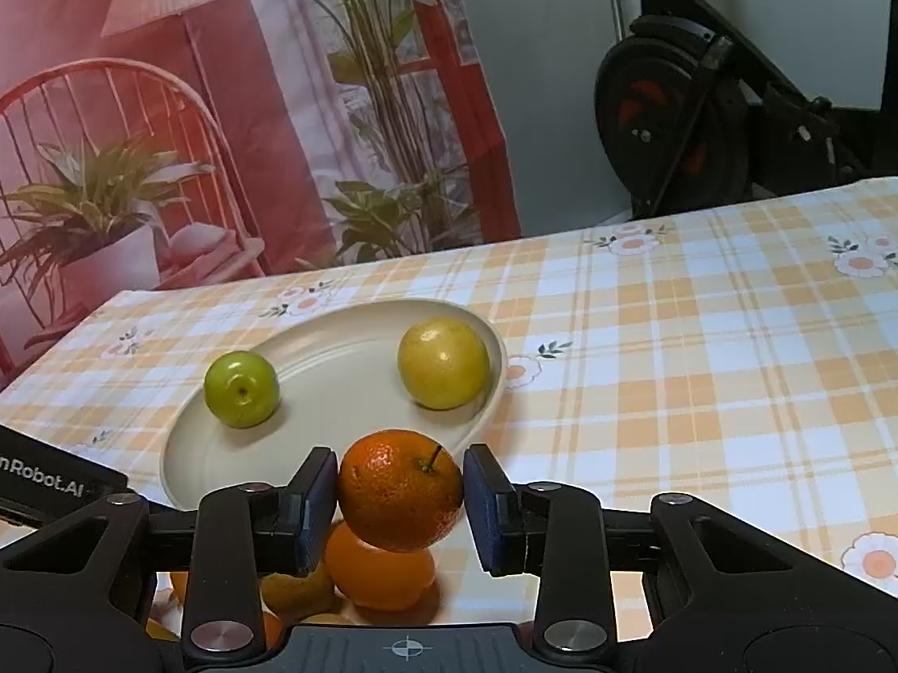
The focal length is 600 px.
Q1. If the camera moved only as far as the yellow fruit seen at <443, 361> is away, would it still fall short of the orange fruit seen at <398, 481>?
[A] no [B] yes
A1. [A]

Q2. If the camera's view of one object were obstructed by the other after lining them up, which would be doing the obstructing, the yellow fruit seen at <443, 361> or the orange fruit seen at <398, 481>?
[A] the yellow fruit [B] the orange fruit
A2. [B]

